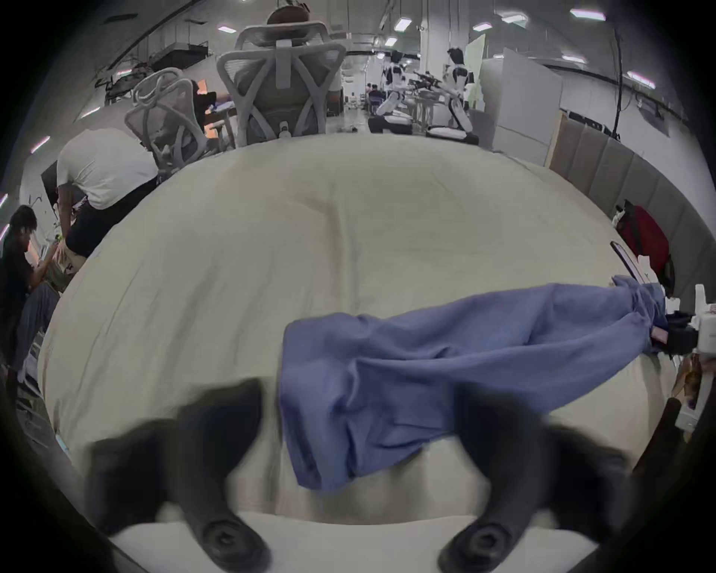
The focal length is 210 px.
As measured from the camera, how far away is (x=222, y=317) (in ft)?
0.572

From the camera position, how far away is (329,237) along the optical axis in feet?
0.819

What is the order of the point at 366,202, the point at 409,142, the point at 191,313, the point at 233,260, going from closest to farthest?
the point at 191,313, the point at 233,260, the point at 366,202, the point at 409,142

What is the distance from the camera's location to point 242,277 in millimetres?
208

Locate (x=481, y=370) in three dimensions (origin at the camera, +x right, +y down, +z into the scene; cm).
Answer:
(9.5, 6.5, 13.9)

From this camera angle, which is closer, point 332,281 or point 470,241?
point 332,281

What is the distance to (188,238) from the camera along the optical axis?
271 mm

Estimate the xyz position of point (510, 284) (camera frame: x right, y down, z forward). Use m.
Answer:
(0.170, -0.003, 0.200)

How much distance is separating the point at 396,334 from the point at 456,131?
3.029 meters

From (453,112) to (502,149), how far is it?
858 millimetres

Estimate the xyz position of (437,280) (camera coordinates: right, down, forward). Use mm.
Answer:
(78, -6, 203)

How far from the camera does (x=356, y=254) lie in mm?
228

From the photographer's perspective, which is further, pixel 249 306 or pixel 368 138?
pixel 368 138

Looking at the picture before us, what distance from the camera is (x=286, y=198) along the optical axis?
1.078 ft

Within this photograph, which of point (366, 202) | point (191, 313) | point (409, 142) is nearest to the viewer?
point (191, 313)

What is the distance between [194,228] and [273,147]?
0.559 m

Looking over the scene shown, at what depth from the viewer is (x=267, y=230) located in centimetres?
26.5

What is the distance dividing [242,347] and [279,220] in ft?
0.631

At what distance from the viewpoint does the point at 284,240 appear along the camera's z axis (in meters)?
0.248

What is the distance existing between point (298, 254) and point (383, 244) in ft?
0.318

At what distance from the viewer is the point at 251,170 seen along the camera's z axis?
471 mm

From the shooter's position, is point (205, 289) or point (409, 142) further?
point (409, 142)

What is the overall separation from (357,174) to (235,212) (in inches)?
9.80
